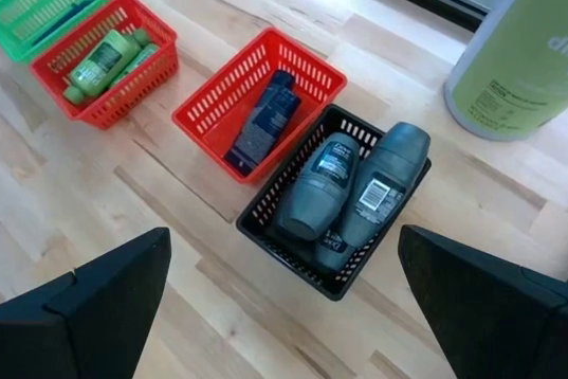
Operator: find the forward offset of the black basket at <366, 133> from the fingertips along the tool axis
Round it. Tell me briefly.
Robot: 0.23 m along the approach axis.
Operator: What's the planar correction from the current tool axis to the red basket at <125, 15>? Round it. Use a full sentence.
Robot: It's 0.19 m left and 0.11 m up in the gripper's frame.
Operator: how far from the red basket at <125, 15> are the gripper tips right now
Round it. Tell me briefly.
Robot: 0.45 m from the fingertips.
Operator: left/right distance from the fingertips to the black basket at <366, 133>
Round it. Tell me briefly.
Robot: Looks like 0.09 m right.
